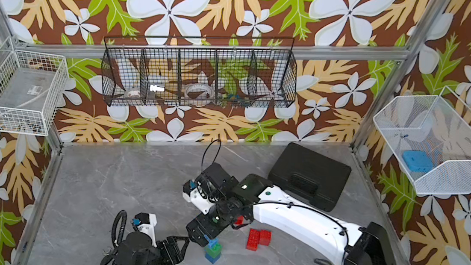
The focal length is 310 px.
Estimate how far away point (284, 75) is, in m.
0.99
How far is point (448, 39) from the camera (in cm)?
82.8
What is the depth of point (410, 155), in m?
0.83
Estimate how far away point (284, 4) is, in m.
0.86
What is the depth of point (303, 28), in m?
0.91
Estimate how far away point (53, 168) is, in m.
1.21
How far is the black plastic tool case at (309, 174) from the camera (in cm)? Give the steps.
Actual span ≈ 23.4 cm
Opposite edges: (277, 158), (341, 190)
Span in pixels = sqrt((341 - 277)^2 + (190 - 158)^2) = 72 px
Distance from the camera = focal length * actual span / span in pixels = 310 * 23.4 / 72 = 100.8 cm
